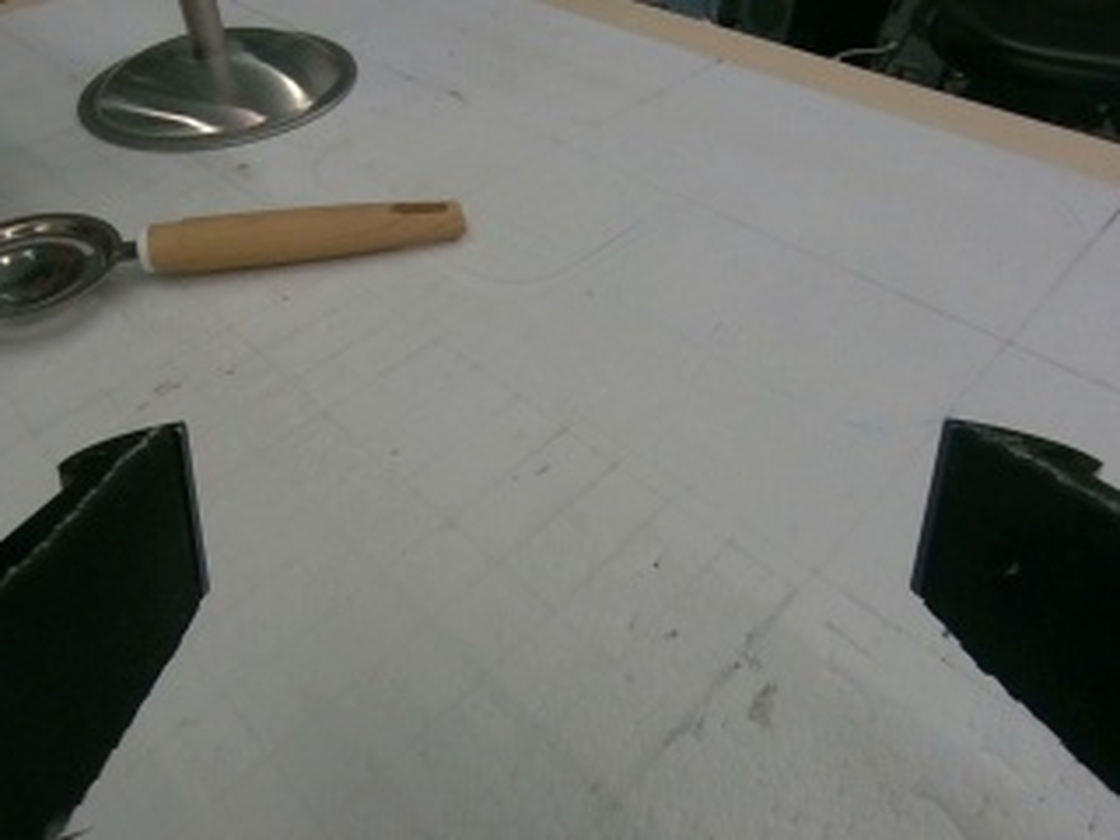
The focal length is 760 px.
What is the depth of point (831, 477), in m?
0.21
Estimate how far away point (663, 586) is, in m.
0.19
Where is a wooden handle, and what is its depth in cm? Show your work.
Location: (243, 239)
Edge pixels: (142, 251), (462, 219)
Span in pixels = √((462 − 142)² + (251 − 219)²) = 322 px
Physical span ≈ 12.0 cm
Distance = focal length × physical span ÷ span in pixels = 760 × 12.0 ÷ 322 = 28.3 cm
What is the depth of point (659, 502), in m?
0.21
